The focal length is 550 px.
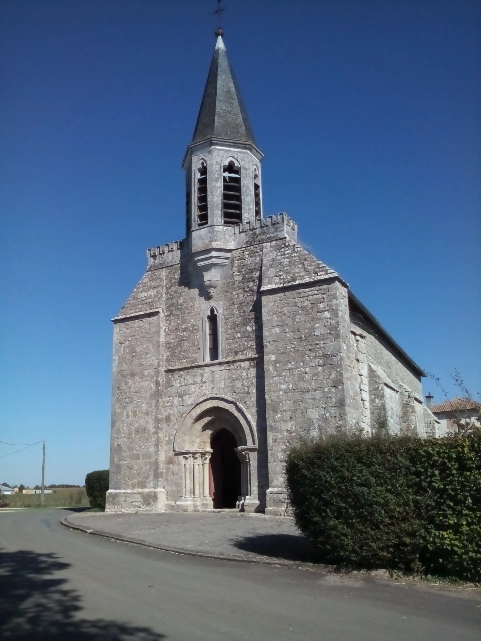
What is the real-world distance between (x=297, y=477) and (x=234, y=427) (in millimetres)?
8277

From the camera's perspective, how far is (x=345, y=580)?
7.55 meters

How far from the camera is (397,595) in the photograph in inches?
265

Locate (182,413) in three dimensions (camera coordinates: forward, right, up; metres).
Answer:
(17.58, -1.84, -2.95)

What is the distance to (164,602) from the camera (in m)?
6.32

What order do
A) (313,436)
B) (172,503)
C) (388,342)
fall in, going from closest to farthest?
(313,436)
(172,503)
(388,342)

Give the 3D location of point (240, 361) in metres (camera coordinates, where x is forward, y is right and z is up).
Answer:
(16.84, 0.00, -1.26)

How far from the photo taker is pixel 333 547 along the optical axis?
8.16m

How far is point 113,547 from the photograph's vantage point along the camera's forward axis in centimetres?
1066

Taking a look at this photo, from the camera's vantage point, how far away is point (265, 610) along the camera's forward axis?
607 cm

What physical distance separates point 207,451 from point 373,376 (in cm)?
571

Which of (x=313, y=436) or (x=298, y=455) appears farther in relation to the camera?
(x=313, y=436)

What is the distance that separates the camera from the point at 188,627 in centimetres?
541

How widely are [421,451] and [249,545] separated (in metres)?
4.07

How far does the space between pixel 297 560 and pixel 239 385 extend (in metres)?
8.27

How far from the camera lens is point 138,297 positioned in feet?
64.0

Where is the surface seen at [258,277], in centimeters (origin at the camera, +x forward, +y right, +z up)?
(1733, 57, 136)

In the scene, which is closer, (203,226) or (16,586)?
(16,586)

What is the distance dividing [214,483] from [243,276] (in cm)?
695

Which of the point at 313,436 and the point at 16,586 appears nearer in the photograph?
the point at 16,586

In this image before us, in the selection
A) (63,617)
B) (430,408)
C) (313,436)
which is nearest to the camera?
(63,617)

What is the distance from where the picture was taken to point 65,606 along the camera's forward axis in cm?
609

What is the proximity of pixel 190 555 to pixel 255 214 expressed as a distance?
503 inches
